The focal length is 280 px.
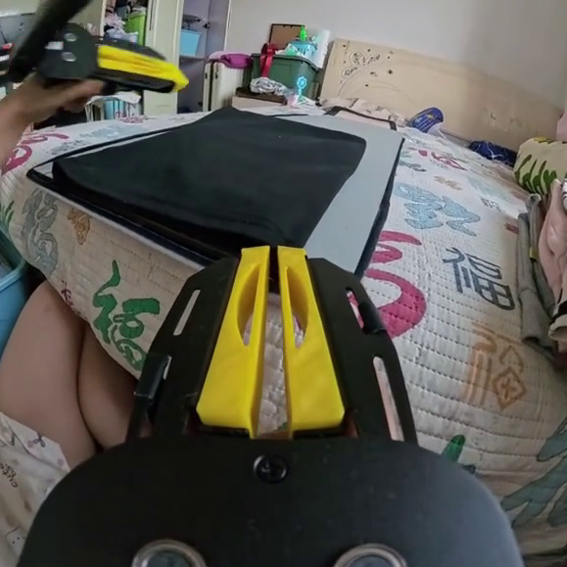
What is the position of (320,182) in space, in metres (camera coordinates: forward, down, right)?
(0.663, -0.252, 0.095)

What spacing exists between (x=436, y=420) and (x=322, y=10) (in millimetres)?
5982

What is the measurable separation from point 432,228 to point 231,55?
17.547ft

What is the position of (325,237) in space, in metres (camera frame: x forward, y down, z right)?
(0.496, -0.083, 0.077)

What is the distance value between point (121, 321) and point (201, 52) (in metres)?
6.52

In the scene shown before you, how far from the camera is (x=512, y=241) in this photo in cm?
71.3

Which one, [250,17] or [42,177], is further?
[250,17]

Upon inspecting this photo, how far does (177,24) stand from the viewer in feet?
11.78

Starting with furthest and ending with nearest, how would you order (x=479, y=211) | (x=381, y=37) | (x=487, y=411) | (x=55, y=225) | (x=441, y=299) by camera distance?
1. (x=381, y=37)
2. (x=479, y=211)
3. (x=55, y=225)
4. (x=441, y=299)
5. (x=487, y=411)

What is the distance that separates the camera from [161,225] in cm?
46.3

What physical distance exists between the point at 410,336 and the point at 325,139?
852mm

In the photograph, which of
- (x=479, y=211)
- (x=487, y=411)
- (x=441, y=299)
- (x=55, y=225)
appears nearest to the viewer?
(x=487, y=411)

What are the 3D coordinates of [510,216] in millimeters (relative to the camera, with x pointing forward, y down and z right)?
(922, -258, 970)

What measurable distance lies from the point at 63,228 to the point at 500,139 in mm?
5505

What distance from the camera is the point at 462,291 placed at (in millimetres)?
484

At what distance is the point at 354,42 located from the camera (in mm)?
3595

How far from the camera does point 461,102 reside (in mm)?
3380

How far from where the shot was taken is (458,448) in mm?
322

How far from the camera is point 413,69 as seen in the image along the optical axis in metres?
3.45

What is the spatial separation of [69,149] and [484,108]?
17.584 feet

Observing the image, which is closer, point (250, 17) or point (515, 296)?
point (515, 296)

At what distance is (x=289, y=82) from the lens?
3929 mm

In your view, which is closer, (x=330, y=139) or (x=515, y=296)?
(x=515, y=296)
